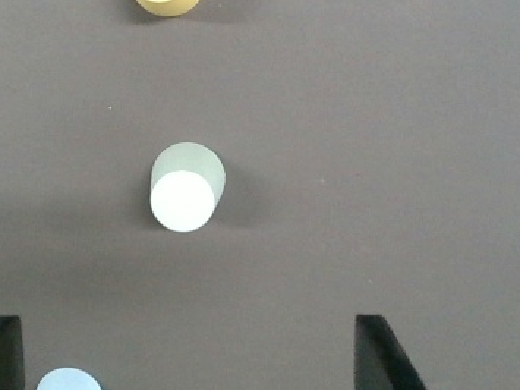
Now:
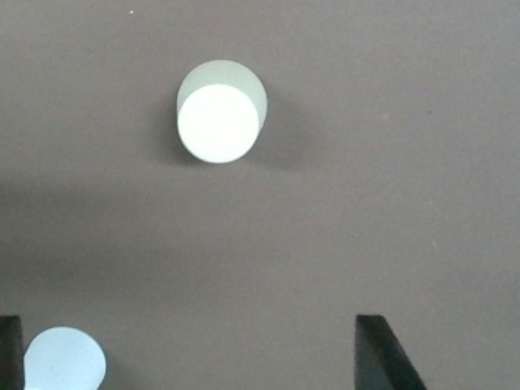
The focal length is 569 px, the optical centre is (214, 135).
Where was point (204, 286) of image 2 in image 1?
[182, 327]
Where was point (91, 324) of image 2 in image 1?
[88, 363]
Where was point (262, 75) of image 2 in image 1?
[220, 153]
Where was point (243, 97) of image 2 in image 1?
[201, 180]
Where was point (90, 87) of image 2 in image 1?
[79, 168]
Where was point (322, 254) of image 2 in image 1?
[279, 295]
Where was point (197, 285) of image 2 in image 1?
[176, 326]
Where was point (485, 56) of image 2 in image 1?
[399, 128]
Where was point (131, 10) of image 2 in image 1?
[109, 106]
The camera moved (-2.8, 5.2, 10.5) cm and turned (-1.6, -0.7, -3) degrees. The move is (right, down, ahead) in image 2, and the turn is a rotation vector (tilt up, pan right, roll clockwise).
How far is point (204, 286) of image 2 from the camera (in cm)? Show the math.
In image 1: (182, 327)
Lens distortion: small
Corrected for the turn = (182, 327) rotated by (1.6, 0.7, 3) degrees = (180, 308)
Shift in x = 180 - 204 = -24 px
Pixels from centre = 180 - 214 = -34 px
Depth = (focal length * move right - pixels from centre * move ahead) / shift = (569 * (-2.8) - (-34) * 10.5) / (-24) = (-1593.2 - (-357)) / (-24) = -1236.2 / (-24) = 51.5 cm
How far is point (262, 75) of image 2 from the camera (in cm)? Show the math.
In image 1: (220, 153)
Lens distortion: small
Corrected for the turn = (220, 153) rotated by (1.6, 0.7, 3) degrees = (226, 138)
Shift in y = 138 - 75 = 63 px
Pixels from centre = 138 - 135 = 3 px
Depth = (focal length * move down - pixels from centre * move ahead) / shift = (569 * 5.2 - 3 * 10.5) / 63 = (2958.8 - 31.5) / 63 = 2927.3 / 63 = 46.5 cm
